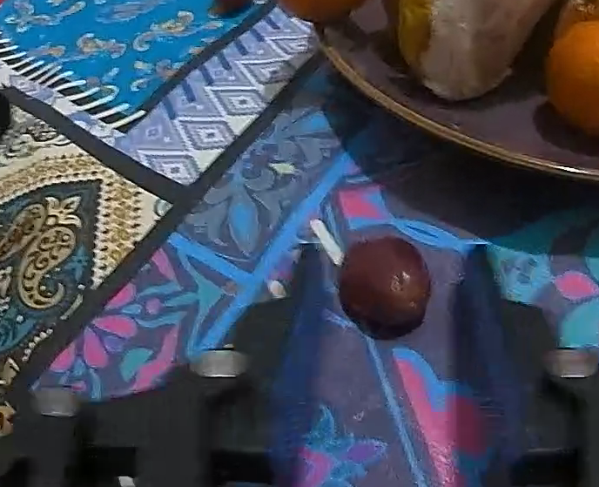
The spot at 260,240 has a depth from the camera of 143 mm.
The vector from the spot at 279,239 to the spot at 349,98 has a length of 55 mm.
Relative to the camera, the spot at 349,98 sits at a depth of 167 mm.
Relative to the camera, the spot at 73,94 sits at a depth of 197 mm.
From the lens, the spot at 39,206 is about 163 mm away.
